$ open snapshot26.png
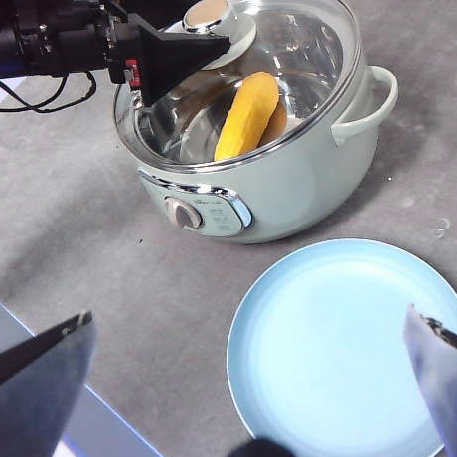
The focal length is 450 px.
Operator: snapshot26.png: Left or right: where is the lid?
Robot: Right.
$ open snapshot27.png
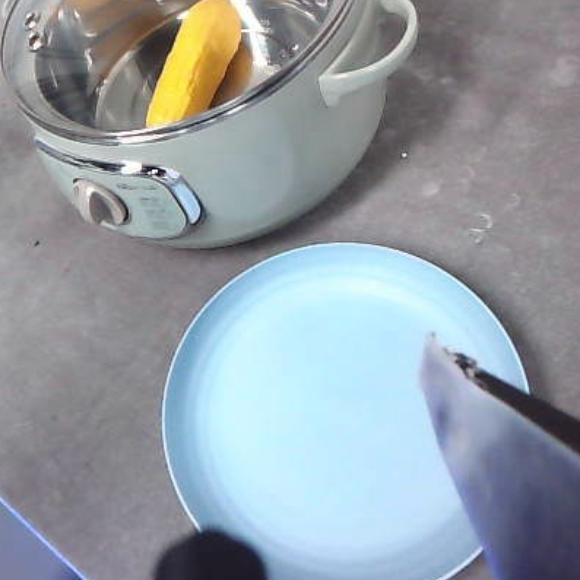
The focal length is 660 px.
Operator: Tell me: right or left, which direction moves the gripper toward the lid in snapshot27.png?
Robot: Left.
